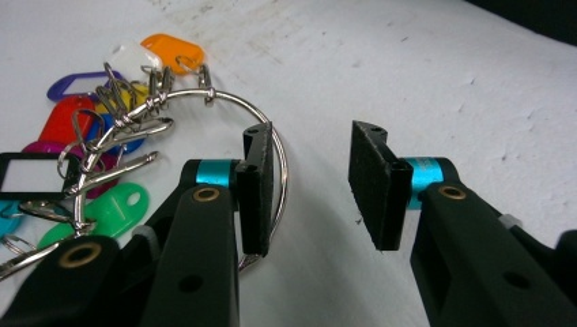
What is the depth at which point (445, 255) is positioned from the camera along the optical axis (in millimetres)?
60

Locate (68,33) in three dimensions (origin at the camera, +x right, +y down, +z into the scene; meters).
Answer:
(-0.147, -0.087, 0.197)

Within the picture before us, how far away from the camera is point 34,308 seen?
4.3 centimetres

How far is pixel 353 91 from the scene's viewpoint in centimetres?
14.6

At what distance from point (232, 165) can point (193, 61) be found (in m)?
0.107

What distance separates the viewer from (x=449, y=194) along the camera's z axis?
0.070 m

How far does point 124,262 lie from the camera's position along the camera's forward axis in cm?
5.6

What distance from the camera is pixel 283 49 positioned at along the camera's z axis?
0.545 ft

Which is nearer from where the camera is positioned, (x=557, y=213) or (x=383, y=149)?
(x=383, y=149)

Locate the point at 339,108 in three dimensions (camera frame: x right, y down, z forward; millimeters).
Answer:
(24, -26, 141)

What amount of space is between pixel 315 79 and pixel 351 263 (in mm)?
92

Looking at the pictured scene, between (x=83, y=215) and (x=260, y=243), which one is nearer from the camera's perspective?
(x=260, y=243)

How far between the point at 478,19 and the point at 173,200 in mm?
183

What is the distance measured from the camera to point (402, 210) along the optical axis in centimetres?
7.7

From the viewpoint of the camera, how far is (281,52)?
16.5cm

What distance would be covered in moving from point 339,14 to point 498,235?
159 millimetres
